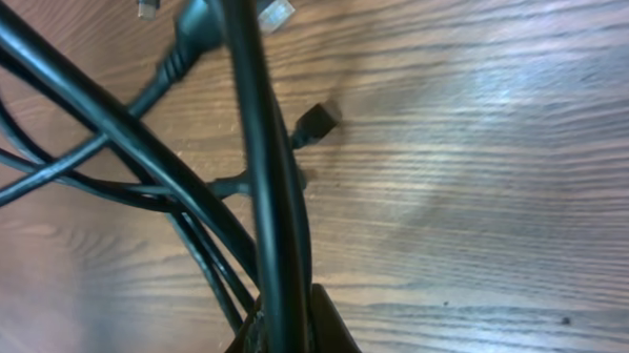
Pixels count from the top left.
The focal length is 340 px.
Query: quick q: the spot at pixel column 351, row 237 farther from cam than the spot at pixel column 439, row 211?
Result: yes
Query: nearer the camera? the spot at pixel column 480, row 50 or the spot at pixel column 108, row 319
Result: the spot at pixel column 480, row 50
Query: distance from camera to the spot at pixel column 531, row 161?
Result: 15.9 centimetres
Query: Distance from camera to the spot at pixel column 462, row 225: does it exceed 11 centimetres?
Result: yes
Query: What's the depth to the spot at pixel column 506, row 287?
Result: 17.1 centimetres
